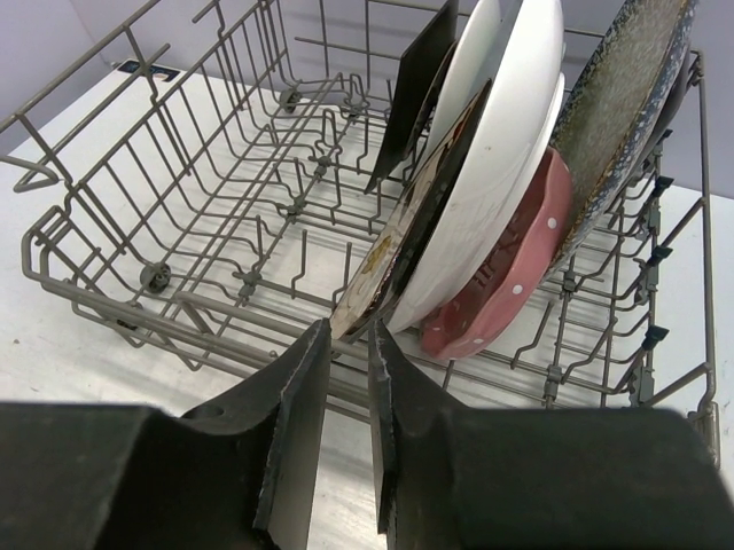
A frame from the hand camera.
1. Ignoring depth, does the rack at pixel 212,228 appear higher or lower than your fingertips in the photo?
higher
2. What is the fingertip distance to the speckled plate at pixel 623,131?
~21.5 centimetres
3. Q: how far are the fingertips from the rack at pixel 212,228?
~42.9 centimetres
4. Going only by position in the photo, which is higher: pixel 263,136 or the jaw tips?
pixel 263,136
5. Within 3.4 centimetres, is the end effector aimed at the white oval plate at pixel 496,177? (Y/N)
N
